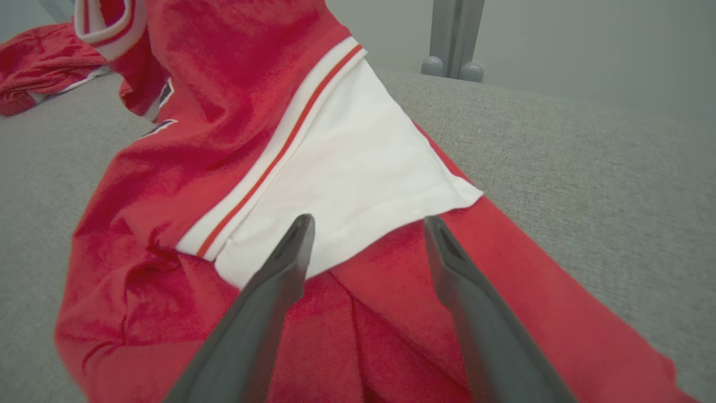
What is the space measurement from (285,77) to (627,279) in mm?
206

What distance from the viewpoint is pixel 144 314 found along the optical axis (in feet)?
0.401

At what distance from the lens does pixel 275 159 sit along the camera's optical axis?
0.165 meters

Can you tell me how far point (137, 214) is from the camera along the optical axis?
0.140 metres

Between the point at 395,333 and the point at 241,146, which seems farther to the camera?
the point at 241,146

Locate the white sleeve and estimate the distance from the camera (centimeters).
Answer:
(358, 185), 14.0 centimeters

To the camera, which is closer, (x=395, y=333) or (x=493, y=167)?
(x=395, y=333)

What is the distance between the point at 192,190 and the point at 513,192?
0.598ft

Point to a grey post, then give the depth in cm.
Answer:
(453, 38), 46.9 cm

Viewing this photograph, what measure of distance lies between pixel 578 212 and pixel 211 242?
19.2cm

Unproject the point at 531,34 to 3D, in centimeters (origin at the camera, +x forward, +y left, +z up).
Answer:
(41.6, -26.9, 25.7)

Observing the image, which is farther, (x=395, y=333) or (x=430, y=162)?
(x=430, y=162)

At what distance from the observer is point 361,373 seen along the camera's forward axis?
10.1 cm

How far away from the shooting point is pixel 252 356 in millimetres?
61

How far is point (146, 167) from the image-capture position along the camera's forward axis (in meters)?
0.150

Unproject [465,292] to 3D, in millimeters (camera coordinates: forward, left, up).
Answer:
(74, -29, -25)

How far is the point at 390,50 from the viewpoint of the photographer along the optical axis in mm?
526

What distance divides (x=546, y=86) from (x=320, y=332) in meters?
0.547

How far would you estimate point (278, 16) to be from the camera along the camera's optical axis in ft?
0.497
